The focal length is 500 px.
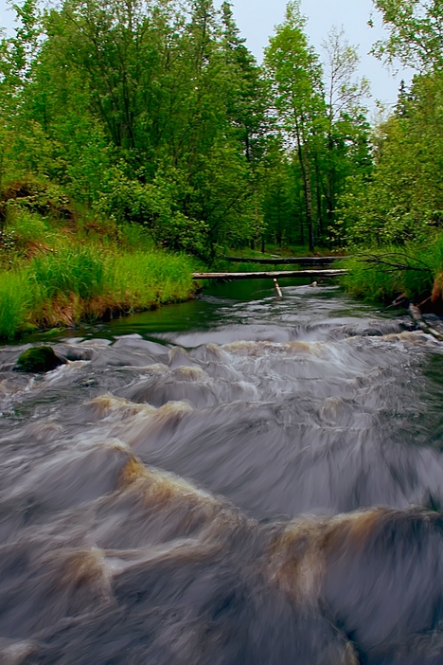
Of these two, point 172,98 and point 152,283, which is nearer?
point 152,283

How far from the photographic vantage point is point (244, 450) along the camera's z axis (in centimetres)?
387

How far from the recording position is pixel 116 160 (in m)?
17.0

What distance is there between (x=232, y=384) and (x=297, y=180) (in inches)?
1484

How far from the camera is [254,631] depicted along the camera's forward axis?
2.02 metres

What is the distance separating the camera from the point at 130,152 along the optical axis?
667 inches

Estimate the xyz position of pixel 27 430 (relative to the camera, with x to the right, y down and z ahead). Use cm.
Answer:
(-164, 83, 418)

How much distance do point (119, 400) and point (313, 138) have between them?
31459mm

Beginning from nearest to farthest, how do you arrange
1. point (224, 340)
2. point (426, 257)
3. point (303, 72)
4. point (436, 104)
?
1. point (224, 340)
2. point (426, 257)
3. point (436, 104)
4. point (303, 72)

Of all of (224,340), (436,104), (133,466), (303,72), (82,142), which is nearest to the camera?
(133,466)

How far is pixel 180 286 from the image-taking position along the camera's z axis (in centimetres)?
1298

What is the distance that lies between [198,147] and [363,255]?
10.3 m

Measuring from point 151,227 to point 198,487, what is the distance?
12.9 metres

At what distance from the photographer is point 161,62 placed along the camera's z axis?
17923 millimetres

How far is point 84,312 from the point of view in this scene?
9315 mm

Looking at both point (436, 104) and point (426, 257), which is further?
point (436, 104)

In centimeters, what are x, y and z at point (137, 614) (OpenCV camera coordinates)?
(-36, 122, 213)

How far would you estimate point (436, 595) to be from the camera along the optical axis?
2243 mm

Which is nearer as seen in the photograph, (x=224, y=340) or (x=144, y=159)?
(x=224, y=340)

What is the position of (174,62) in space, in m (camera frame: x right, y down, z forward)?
(-1.65, -9.44, 17.89)

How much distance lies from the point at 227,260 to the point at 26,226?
37.3 ft

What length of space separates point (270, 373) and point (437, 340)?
268 cm

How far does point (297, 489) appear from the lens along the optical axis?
328cm
